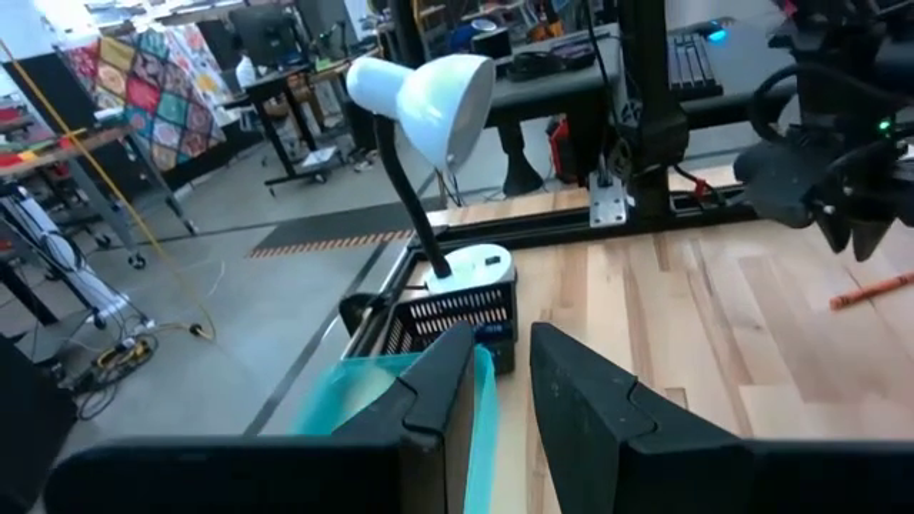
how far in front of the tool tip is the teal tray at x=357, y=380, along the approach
32.5cm
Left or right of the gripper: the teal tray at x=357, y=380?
Left
